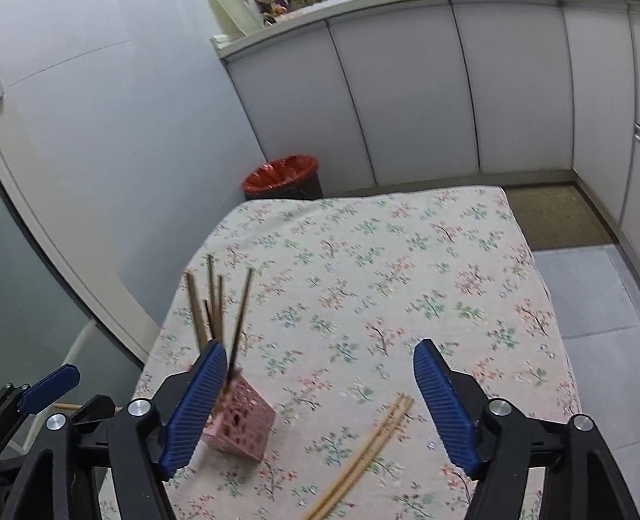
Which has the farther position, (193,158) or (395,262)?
(193,158)

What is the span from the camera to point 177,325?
0.51 meters

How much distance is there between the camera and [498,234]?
17.48 inches

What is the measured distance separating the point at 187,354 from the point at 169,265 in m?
0.34

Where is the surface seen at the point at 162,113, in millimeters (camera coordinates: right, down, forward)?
(-424, -396, 701)

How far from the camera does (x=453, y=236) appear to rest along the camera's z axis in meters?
0.47

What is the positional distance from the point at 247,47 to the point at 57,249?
0.92m

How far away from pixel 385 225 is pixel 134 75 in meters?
0.72

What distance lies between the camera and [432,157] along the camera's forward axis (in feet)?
3.39

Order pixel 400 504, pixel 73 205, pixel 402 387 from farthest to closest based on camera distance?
pixel 73 205 > pixel 402 387 > pixel 400 504

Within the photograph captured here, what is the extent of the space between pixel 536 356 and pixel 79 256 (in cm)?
63.6

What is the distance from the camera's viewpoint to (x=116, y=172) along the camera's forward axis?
1.888ft

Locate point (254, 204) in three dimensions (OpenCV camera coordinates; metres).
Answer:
(-0.152, -0.129, 0.710)

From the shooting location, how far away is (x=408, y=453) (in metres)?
0.26

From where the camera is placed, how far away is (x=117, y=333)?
43.6 centimetres

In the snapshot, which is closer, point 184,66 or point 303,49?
point 184,66

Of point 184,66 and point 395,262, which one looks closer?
point 395,262

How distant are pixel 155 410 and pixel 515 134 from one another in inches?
46.97

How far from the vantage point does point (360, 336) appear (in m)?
0.40

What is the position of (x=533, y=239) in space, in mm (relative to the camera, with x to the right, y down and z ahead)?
(665, -67, 813)

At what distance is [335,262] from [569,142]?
1031 mm

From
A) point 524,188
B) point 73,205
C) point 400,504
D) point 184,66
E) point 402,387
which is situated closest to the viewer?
point 400,504

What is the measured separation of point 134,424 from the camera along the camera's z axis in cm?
6.5
